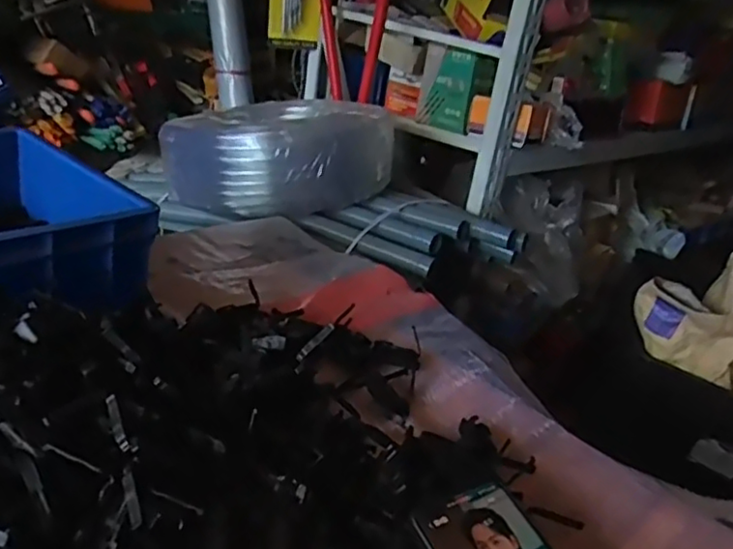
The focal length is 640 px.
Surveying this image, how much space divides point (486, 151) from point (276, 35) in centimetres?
50.1

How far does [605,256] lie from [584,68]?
42.4cm

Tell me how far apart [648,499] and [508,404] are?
0.136 metres

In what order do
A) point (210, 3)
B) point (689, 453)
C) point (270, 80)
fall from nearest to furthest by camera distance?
1. point (689, 453)
2. point (210, 3)
3. point (270, 80)

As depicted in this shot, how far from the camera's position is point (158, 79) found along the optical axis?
2.070m

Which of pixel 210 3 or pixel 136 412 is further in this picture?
pixel 210 3

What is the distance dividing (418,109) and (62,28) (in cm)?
107.1

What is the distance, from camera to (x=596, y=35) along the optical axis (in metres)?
1.163

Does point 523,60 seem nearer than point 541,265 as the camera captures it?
Yes

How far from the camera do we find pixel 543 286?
128.0 centimetres

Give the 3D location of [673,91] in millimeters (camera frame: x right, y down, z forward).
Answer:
(690, -412, 1448)

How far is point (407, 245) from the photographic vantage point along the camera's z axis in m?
0.896

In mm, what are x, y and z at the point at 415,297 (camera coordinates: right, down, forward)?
(57, 27, 758)

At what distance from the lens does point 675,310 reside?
3.479 ft

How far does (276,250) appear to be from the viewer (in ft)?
2.658

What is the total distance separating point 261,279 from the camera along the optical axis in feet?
2.493

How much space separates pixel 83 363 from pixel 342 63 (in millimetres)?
1057

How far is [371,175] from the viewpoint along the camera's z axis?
1.008m

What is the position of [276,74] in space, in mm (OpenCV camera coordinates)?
(-295, -651, 2101)

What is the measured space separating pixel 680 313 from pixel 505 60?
0.499 meters

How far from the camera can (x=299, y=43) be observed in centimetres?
129.0

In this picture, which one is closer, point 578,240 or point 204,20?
point 578,240

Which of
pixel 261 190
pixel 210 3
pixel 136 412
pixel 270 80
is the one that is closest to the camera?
pixel 136 412
